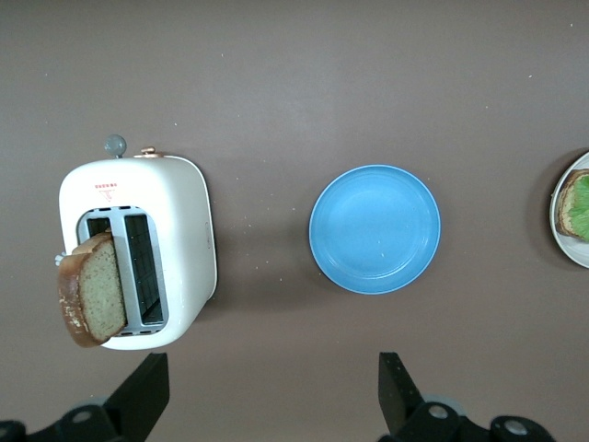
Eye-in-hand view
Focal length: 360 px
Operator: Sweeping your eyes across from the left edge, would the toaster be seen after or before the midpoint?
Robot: before
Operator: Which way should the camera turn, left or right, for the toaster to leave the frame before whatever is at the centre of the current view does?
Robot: right
